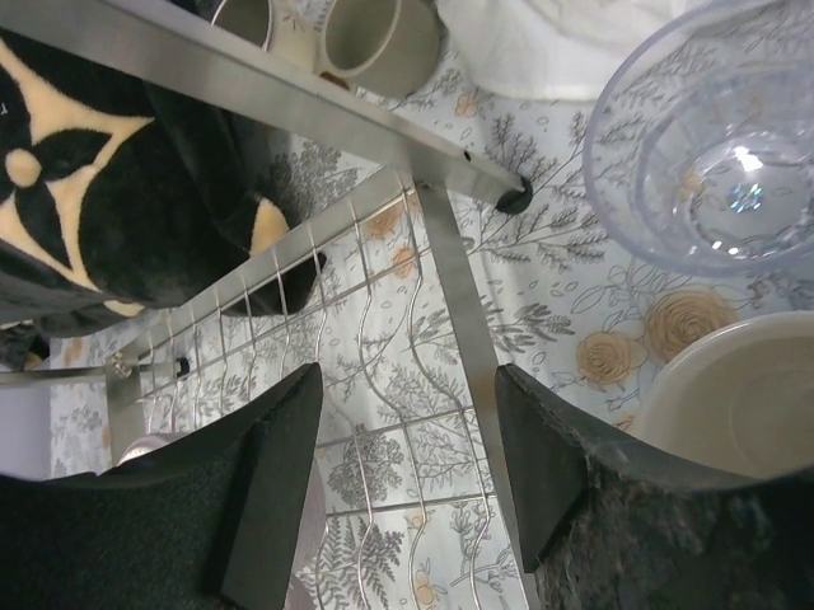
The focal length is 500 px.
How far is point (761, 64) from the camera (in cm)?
21.3
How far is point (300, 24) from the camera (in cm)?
31.5
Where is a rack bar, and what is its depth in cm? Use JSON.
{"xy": [145, 38], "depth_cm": 12.2}
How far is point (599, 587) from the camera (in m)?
0.072
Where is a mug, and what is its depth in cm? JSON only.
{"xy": [386, 43], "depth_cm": 28.1}
